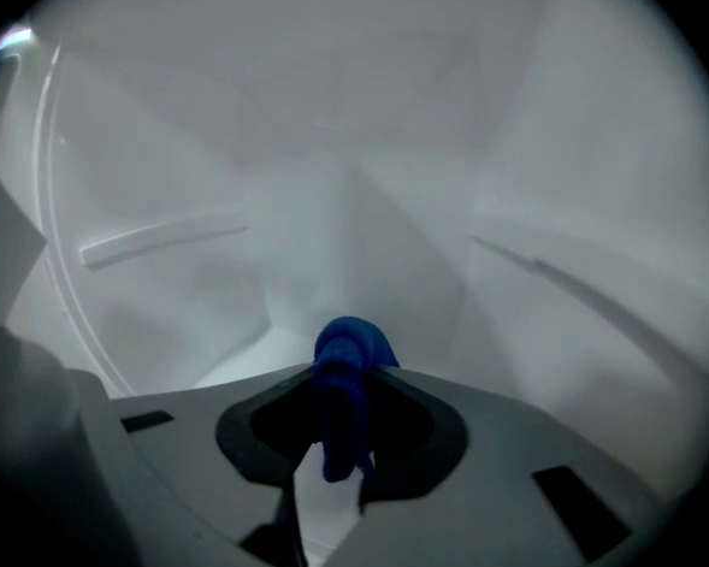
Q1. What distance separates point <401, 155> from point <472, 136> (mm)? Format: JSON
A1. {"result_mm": 52}

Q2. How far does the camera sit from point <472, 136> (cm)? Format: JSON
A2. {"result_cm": 8.8}

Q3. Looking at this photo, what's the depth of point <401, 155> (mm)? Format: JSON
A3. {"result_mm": 108}

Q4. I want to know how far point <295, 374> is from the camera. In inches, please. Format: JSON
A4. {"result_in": 3.3}

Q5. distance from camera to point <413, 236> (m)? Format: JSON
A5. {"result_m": 0.122}

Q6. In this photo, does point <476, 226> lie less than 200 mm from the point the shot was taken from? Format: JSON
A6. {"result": true}

